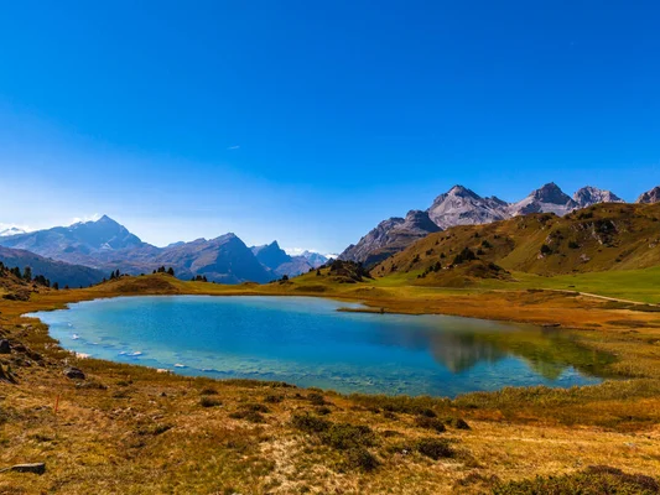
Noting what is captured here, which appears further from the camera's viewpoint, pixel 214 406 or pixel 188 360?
pixel 188 360

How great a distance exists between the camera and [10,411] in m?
25.0

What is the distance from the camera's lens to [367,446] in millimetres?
24537

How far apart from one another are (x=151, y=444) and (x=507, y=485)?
20.9m

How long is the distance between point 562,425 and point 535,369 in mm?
28374

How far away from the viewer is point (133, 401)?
3378cm

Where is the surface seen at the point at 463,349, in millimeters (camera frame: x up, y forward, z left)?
(-20761, 75483, -26829)

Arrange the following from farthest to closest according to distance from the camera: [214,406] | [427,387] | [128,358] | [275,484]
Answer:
1. [128,358]
2. [427,387]
3. [214,406]
4. [275,484]

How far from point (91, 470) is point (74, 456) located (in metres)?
2.42

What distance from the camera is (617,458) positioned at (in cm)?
2488

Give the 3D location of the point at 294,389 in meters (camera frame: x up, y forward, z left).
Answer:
(-17.58, 45.63, 4.47)

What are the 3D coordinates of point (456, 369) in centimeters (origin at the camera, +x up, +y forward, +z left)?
(-2013, 6135, -2060)

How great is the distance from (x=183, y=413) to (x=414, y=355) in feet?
158

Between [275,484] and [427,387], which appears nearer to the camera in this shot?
[275,484]

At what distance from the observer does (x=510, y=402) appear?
1754 inches

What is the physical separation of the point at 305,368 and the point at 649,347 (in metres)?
67.3

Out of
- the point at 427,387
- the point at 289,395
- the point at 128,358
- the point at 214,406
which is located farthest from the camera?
the point at 128,358

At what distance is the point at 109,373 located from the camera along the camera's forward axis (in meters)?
47.4

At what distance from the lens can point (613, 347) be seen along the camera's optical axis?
250 ft

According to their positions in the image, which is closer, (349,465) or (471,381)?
(349,465)

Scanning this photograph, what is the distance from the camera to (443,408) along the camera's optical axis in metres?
39.8

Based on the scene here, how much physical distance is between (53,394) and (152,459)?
59.1ft

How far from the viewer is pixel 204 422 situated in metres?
28.5
